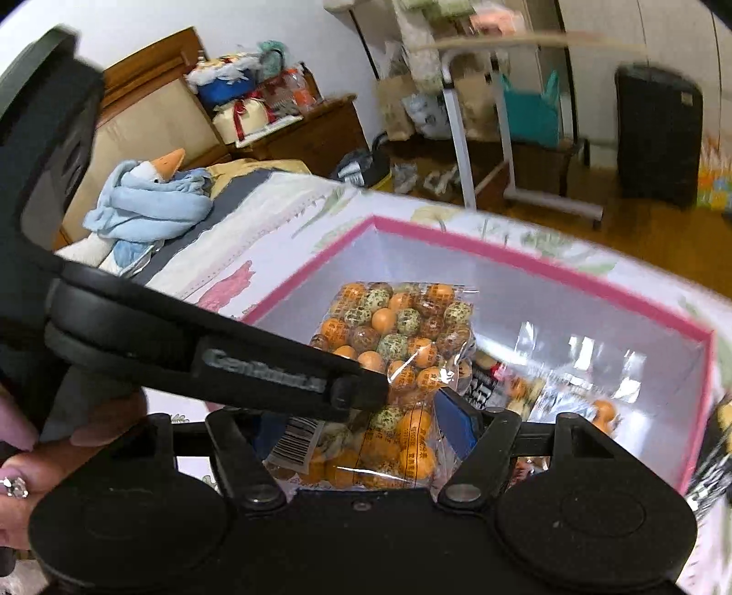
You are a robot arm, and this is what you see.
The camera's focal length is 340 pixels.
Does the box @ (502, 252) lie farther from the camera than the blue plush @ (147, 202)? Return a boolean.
false

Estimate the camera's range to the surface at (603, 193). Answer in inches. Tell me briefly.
From where the picture was taken, the surface at (603, 193) is about 41.2 in away.

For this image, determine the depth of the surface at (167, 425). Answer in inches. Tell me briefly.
Relative to the camera, the surface at (167, 425) sits at a depth of 3.0 in.

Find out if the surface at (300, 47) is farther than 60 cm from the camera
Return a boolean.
true

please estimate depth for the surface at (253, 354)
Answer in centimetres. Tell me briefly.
The camera sees the surface at (253, 354) at a depth of 8.8 cm.

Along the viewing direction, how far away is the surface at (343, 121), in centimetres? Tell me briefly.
The estimated depth of the surface at (343, 121) from the camera is 109.4 cm.

